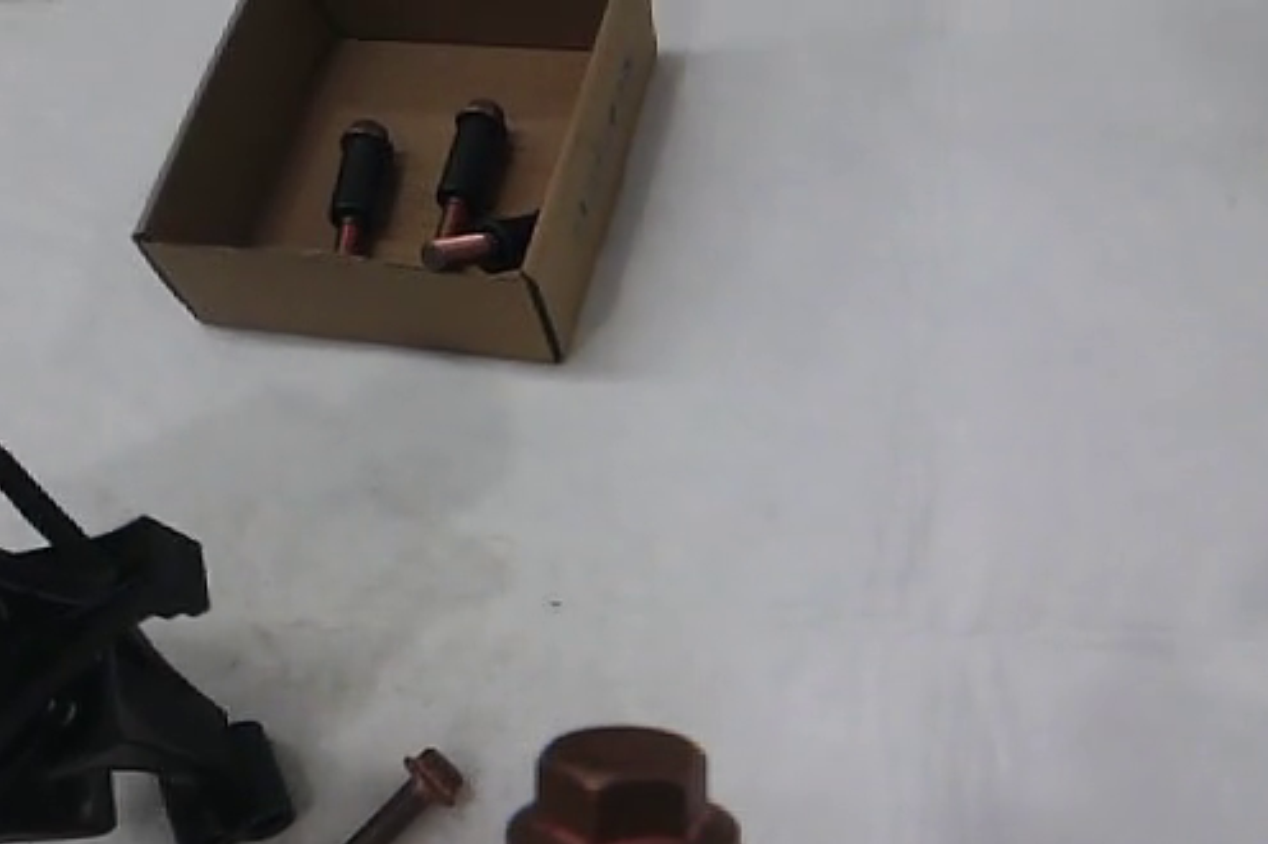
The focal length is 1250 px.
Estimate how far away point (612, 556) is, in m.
0.418
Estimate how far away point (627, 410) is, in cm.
44.1
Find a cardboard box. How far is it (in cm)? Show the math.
Position in the image: (351, 292)
Opposite edges: (178, 136), (622, 185)
Size in the image = sqrt((622 - 178)^2 + (185 - 136)^2) = 447 px
Physical size ≈ 16.6 cm
Distance from the camera = focal length * physical size / size in the image = 1250 * 16.6 / 447 = 46.4 cm
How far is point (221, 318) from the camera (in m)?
0.479
